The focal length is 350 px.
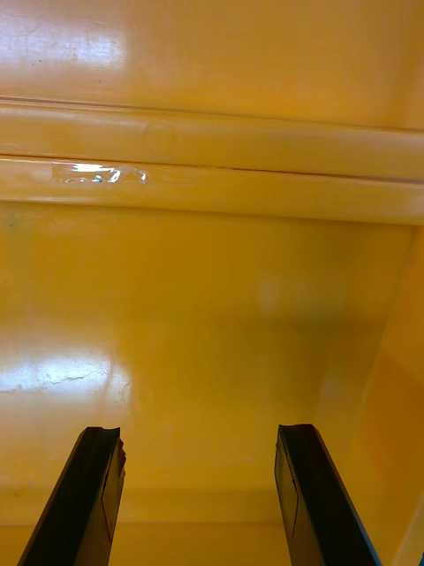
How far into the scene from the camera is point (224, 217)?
18.6 centimetres

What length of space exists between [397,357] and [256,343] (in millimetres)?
86

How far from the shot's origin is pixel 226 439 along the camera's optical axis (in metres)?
0.248

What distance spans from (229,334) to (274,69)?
144 millimetres

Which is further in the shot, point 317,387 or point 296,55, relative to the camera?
point 317,387

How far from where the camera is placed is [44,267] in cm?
19.1

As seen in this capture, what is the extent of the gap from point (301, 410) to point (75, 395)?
154mm

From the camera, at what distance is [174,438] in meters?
0.245

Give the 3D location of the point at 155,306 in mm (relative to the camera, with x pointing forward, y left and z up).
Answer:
(204, 28, -19)

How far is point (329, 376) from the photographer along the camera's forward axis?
23.1 cm

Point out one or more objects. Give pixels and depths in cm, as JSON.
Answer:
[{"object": "yellow bin", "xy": [213, 309], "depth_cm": 20.7}]

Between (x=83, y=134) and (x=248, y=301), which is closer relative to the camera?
(x=83, y=134)

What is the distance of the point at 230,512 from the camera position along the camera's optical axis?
279 millimetres

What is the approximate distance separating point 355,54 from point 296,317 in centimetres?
14.0

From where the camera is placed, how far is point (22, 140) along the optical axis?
0.119 m

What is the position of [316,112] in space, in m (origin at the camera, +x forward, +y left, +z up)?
(0.170, -0.056, 0.080)

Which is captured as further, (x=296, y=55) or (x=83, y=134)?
(x=296, y=55)

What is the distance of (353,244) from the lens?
0.196 metres
